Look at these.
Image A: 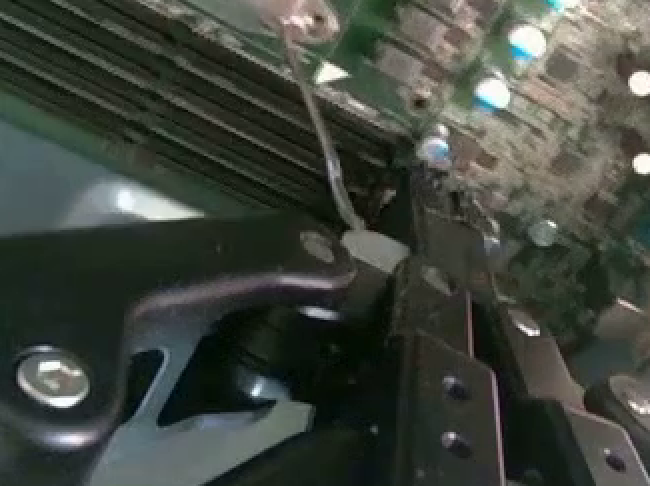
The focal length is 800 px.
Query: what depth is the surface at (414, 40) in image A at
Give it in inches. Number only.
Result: 7.5
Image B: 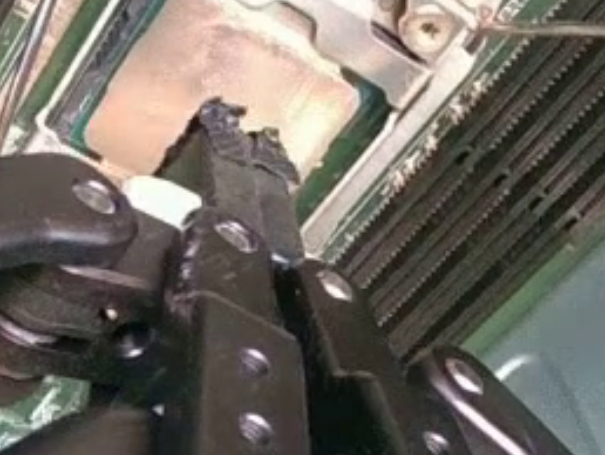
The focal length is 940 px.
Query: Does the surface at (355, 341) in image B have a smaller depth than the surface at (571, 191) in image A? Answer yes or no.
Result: yes
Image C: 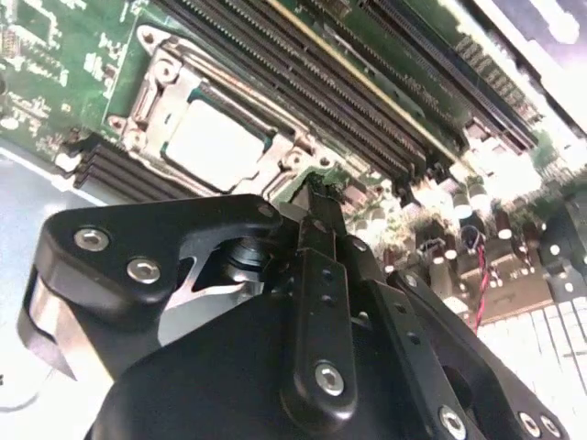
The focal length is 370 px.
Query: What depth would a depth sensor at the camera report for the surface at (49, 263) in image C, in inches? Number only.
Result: 2.6
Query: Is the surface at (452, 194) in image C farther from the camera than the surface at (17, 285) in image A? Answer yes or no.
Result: yes
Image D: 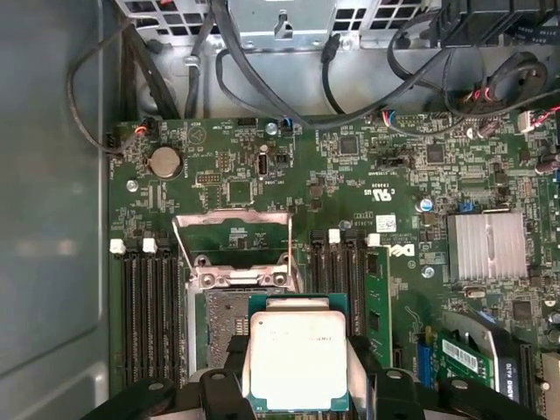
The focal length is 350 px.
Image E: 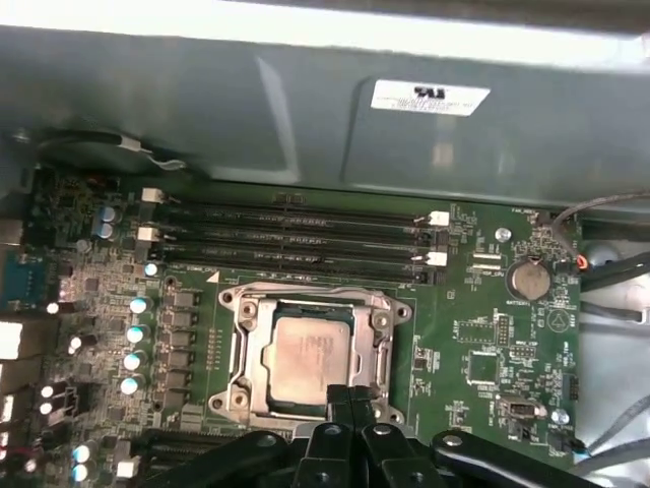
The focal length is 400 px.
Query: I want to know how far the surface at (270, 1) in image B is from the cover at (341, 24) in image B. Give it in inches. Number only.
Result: 0.5
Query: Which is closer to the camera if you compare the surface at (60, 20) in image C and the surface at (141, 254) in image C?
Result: surface at (141, 254) in image C
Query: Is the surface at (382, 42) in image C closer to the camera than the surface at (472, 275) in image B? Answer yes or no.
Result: yes
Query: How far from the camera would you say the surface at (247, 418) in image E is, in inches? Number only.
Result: 8.3
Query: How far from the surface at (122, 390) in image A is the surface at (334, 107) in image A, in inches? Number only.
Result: 5.6
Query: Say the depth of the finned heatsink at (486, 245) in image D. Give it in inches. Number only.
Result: 8.5
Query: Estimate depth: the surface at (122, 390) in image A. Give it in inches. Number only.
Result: 2.9
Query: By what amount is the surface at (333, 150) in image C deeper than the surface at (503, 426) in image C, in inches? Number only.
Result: 3.9
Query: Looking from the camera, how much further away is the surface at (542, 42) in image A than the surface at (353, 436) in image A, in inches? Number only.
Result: 3.9
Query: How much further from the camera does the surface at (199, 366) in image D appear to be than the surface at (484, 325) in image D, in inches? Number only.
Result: 2.2
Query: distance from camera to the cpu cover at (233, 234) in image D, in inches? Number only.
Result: 9.0
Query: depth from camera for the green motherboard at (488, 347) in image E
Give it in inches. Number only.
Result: 8.4
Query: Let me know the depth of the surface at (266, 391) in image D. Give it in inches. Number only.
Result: 6.1
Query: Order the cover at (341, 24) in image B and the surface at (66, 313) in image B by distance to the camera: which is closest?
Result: surface at (66, 313) in image B
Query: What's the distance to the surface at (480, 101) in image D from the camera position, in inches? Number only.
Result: 9.0
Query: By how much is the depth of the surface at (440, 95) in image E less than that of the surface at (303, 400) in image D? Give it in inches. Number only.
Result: 1.7
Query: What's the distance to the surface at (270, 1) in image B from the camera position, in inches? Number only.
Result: 6.6
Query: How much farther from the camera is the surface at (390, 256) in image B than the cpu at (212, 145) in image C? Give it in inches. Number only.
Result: 1.3
